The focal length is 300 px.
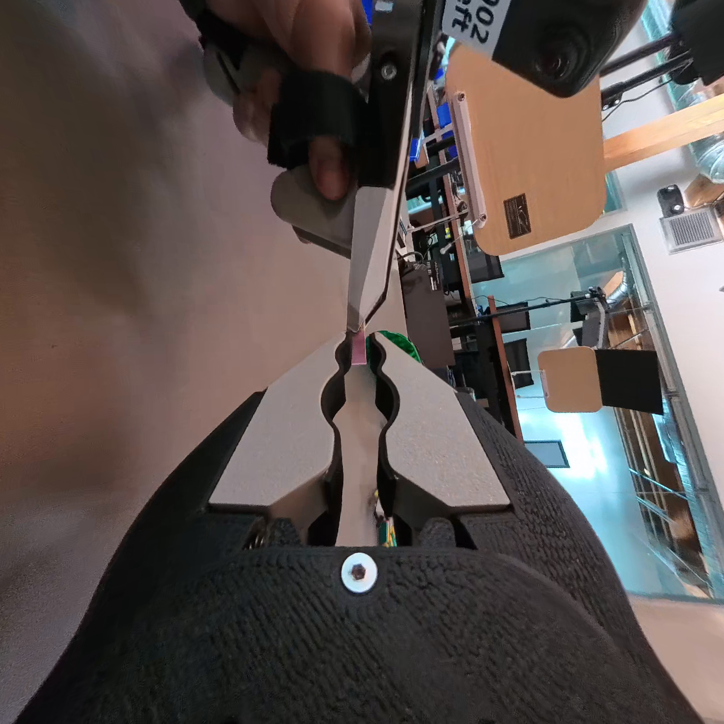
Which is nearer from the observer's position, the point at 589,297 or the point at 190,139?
the point at 190,139

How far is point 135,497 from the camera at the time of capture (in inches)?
4.89

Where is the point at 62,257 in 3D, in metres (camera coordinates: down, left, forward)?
(-0.040, 0.115, 0.117)

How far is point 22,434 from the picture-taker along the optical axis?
0.324 ft

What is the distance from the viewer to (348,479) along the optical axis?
0.282 metres

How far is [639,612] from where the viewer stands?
9.621ft

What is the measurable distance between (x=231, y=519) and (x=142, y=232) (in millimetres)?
150

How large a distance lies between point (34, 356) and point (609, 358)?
1.770m

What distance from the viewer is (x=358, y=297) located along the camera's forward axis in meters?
0.143

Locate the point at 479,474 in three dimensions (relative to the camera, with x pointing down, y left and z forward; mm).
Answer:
(26, -27, 70)

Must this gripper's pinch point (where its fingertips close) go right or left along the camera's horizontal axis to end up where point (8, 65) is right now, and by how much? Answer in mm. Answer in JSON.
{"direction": "left", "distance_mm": 130}

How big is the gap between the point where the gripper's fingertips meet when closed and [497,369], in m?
1.786

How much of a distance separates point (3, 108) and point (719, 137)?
404.5cm

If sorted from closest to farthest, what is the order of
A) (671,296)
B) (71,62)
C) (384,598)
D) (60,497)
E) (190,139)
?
(384,598) → (60,497) → (71,62) → (190,139) → (671,296)

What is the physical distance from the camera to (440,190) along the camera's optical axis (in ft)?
6.857

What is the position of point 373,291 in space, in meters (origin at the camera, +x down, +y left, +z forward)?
(-0.034, -0.006, 0.145)

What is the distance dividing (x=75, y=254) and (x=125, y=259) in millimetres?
18

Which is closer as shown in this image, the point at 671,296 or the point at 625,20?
the point at 625,20

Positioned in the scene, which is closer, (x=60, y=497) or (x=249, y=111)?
(x=60, y=497)

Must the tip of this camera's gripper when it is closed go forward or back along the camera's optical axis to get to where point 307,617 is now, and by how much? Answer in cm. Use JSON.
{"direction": "back", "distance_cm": 10.8}

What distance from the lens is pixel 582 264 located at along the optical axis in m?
3.588

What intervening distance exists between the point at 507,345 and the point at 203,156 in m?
2.701

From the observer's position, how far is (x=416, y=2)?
10.4cm

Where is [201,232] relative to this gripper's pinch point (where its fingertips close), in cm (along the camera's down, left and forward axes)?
(-6.3, 9.4, 2.5)

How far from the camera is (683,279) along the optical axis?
3059 millimetres

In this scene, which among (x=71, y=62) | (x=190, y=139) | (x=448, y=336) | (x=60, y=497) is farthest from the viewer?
(x=448, y=336)

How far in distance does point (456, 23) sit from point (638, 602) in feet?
14.878
